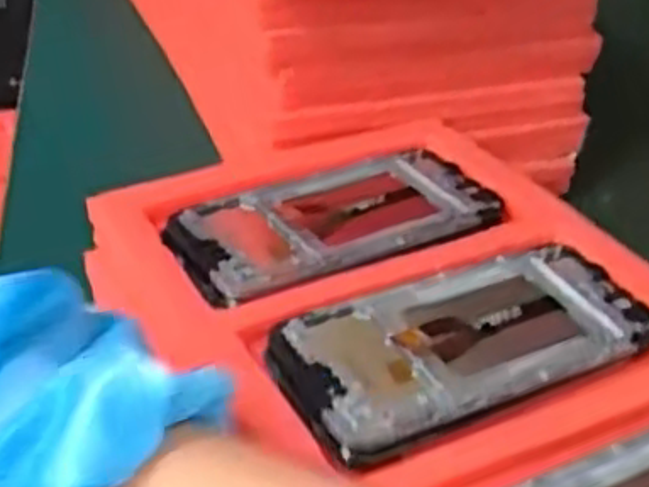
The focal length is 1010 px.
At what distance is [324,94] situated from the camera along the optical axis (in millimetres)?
588

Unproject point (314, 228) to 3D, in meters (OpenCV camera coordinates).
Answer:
(-0.005, -0.007, 0.482)

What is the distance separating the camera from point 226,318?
41.8 centimetres

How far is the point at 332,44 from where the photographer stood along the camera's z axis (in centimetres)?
56.3

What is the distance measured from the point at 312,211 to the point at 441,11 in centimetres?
15.1

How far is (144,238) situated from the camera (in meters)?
0.48

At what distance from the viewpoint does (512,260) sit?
0.46 m

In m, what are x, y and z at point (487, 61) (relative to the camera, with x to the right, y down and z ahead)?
(0.095, -0.106, 0.596)

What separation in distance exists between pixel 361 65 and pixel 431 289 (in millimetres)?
185

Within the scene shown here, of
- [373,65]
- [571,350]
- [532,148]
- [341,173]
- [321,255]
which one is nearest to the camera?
[571,350]

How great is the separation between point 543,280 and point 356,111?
0.18 m

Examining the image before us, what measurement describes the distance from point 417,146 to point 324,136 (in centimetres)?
5.2

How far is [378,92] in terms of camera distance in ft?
1.95

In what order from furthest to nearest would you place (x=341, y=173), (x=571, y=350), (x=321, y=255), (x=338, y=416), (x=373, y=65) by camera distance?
(x=373, y=65) > (x=341, y=173) > (x=321, y=255) > (x=571, y=350) > (x=338, y=416)

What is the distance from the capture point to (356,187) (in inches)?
20.35

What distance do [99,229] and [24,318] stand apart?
8.43 inches

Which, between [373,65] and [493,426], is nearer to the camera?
[493,426]

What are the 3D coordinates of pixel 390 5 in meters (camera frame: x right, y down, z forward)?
(0.036, -0.129, 0.551)

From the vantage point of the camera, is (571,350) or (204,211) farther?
(204,211)

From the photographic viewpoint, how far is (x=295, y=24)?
54.7cm

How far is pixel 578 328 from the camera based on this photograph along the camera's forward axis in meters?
0.43

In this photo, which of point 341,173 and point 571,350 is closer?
point 571,350

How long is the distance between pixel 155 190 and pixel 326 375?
6.16 inches
